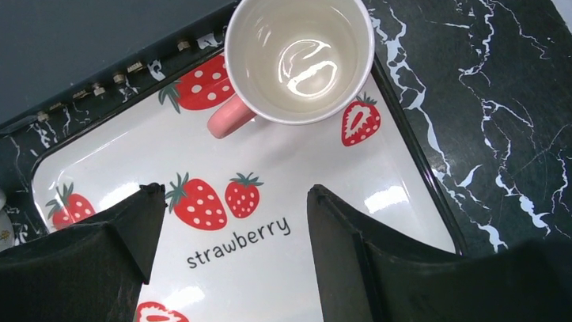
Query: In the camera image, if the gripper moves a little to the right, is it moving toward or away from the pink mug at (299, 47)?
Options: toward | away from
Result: toward
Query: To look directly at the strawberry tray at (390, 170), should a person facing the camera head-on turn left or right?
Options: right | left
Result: left
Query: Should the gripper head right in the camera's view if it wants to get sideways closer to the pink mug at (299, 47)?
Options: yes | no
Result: yes
